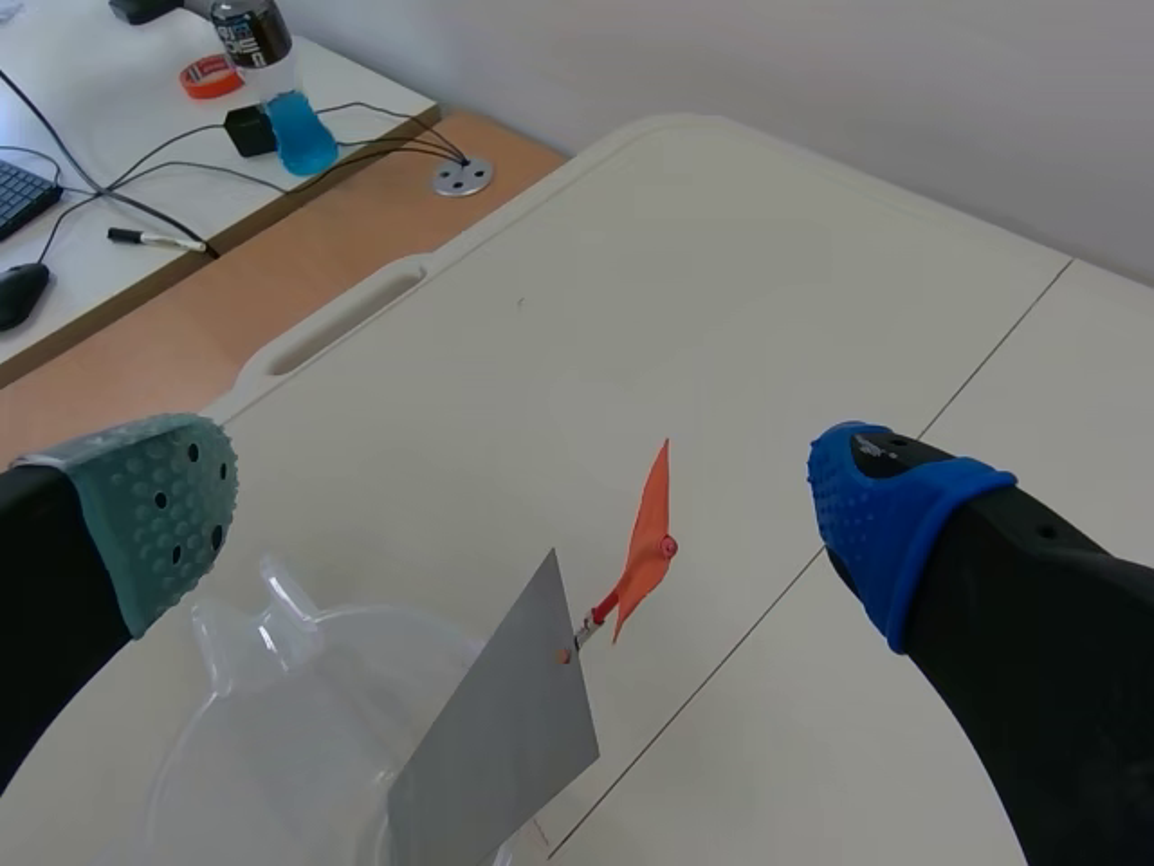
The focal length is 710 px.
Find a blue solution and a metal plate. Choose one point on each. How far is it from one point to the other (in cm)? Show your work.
Blue solution: pixel (307, 145), depth ~ 85.5 cm
Metal plate: pixel (455, 179), depth ~ 84.0 cm
Offset across the image ~ 19.0 cm
Depth offset = 85.5 - 84.0 = 1.5 cm
Total distance = sqrt(offset across the image**2 + depth offset**2) = sqrt(19.0**2 + 1.5**2) = 19.1 cm
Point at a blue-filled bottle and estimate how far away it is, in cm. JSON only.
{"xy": [255, 35], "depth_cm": 73.3}
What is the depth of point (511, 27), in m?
0.761
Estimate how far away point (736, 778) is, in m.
0.240
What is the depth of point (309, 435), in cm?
34.8
